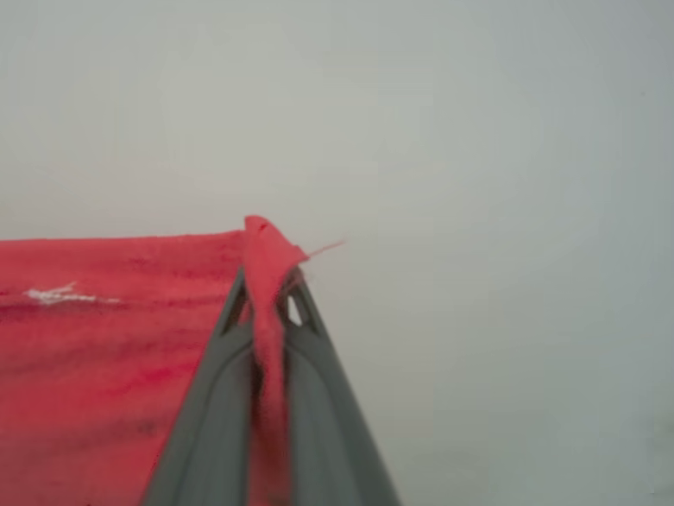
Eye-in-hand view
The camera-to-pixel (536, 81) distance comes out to two hundred ninety-four millimetres.
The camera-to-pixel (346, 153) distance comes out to three hundred six millimetres.
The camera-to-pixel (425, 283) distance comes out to three hundred fifty millimetres.
